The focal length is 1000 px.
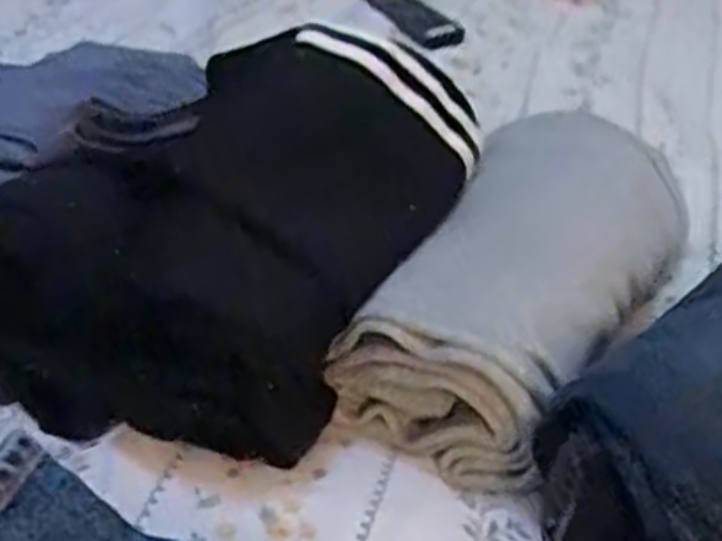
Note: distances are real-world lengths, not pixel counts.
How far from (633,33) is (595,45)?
70 millimetres

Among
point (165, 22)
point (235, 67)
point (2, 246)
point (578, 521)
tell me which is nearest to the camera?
point (578, 521)

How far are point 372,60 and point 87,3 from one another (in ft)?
2.036

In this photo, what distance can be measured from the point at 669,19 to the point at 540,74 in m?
0.242

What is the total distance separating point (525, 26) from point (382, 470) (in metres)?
0.593

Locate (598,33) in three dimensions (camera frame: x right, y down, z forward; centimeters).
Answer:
(22.4, -22.3, 95.5)

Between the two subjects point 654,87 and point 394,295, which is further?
point 654,87

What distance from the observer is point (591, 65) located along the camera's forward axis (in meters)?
0.887

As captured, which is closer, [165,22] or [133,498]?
[133,498]

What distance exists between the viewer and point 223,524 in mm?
457

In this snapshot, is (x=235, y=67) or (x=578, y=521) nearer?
(x=578, y=521)

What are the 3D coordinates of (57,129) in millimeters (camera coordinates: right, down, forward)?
(-169, -79, 553)

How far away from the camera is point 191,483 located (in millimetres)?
473

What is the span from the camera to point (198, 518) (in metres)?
0.459

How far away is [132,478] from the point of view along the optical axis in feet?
1.554

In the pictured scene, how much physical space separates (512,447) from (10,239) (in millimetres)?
268

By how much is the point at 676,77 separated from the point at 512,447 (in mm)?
529

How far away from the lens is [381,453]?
19.80 inches

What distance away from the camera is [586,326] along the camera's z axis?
49.3cm

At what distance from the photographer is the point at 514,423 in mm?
453

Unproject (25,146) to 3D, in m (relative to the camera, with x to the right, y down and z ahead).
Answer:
(-0.189, -0.070, 0.557)

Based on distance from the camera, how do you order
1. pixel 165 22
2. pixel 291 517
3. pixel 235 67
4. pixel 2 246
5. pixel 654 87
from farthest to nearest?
pixel 165 22
pixel 654 87
pixel 235 67
pixel 2 246
pixel 291 517

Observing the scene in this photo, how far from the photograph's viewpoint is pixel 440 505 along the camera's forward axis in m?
0.464
